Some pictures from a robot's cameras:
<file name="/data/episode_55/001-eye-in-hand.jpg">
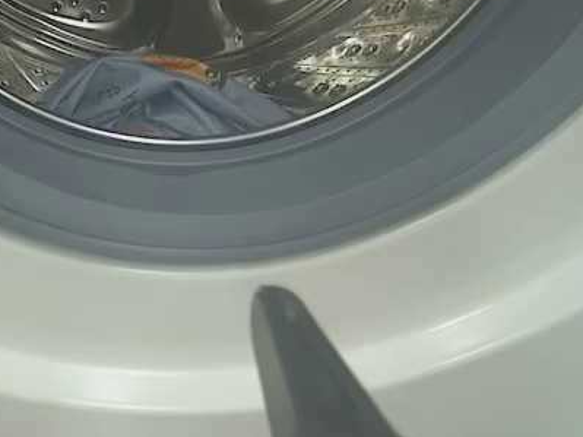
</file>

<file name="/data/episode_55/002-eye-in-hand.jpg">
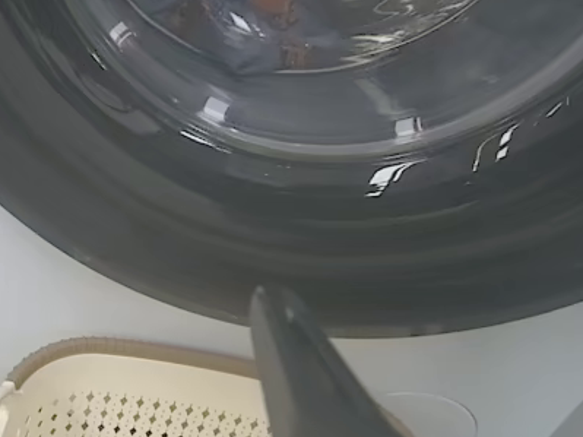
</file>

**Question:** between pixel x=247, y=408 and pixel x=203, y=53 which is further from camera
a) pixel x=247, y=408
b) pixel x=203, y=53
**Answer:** a

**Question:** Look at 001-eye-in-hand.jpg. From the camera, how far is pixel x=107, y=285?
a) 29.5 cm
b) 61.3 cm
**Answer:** a

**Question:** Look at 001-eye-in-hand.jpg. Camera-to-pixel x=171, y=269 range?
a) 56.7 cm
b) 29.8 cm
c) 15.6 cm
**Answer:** b

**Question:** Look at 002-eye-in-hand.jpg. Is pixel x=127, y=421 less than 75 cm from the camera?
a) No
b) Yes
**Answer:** b

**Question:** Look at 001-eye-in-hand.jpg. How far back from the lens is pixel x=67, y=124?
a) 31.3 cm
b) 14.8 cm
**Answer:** a

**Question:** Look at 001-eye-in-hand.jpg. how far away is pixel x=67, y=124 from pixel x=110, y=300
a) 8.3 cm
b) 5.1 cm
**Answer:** a

